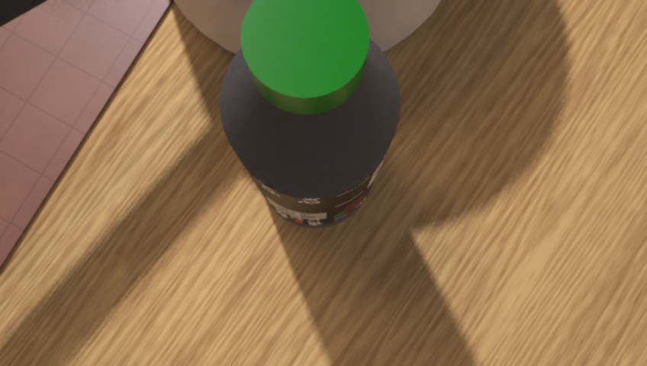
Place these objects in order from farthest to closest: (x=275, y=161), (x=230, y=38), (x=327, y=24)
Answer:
(x=230, y=38) → (x=275, y=161) → (x=327, y=24)

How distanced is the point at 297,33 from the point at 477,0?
20.1 cm

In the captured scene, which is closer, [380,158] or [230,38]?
[380,158]

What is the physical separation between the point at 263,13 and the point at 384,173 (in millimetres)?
164

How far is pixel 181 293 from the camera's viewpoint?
28.3 centimetres

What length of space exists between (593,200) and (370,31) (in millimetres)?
137

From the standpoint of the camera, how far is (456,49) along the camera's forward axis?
305 millimetres

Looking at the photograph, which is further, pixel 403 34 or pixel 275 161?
pixel 403 34

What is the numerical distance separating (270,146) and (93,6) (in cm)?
19.1

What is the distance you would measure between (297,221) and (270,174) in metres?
0.09

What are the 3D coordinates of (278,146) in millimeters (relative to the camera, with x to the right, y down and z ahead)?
(-12, -10, 166)

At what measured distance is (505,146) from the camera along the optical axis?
29.6 cm

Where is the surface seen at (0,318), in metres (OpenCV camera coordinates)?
(-0.153, 0.064, 0.281)

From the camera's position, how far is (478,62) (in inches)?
11.96

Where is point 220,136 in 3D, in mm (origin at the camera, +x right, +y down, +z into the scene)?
(-51, -23, 297)

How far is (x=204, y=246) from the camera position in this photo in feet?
0.94

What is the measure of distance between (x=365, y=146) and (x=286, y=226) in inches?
4.87

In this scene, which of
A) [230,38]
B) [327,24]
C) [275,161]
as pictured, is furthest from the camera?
[230,38]

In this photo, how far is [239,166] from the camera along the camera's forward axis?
29.4 cm

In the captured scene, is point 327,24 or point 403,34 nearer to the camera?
point 327,24

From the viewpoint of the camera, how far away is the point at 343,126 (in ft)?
0.53

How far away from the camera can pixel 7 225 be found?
287 mm

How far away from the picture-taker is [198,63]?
0.30 metres
